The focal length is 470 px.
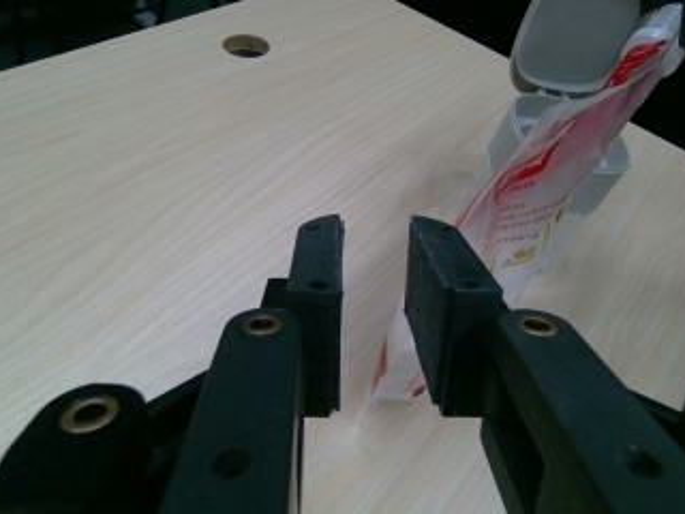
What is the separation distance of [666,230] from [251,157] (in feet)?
1.213

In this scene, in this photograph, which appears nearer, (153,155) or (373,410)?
(373,410)

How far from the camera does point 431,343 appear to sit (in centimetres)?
8.7

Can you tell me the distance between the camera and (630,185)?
443 mm

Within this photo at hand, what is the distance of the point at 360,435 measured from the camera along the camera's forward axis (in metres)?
0.259

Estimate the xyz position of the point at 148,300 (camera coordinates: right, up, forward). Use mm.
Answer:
(-121, -28, 291)

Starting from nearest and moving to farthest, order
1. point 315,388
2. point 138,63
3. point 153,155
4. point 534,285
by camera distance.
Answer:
1. point 315,388
2. point 534,285
3. point 153,155
4. point 138,63

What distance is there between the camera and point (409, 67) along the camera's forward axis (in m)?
0.519

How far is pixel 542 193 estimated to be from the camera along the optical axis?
0.549 ft

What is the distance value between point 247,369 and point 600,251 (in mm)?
386

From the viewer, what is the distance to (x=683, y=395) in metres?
0.306

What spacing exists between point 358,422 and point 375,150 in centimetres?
24.5

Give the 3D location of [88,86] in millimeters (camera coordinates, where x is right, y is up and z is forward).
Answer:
(-227, 152, 415)

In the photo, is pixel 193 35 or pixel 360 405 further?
pixel 193 35

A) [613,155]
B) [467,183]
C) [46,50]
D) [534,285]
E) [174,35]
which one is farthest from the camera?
[46,50]

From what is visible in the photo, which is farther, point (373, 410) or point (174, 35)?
point (174, 35)

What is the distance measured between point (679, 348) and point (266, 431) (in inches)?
14.74

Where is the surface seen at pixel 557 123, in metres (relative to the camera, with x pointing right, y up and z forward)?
(0.066, 0.041, 0.141)

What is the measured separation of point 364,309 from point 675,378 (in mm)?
218

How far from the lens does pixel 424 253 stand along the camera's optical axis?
9.4cm

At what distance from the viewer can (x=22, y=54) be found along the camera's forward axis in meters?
1.260

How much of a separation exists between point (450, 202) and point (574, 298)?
0.121 meters

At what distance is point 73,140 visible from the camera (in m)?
0.370
